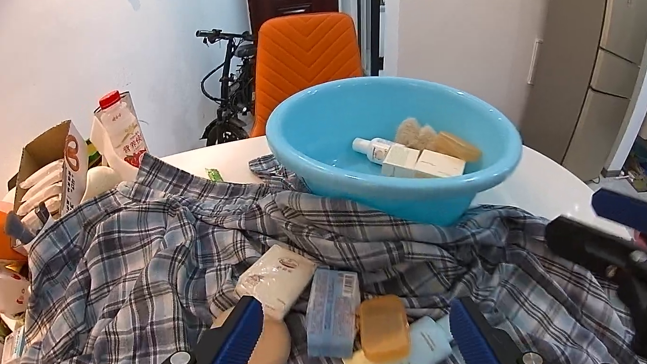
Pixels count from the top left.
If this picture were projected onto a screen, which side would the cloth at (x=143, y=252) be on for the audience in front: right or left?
left
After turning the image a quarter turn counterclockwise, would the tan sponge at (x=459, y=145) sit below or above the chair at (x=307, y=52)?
above
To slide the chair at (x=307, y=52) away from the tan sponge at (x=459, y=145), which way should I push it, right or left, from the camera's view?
left
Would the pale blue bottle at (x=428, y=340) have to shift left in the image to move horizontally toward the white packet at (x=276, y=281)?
yes
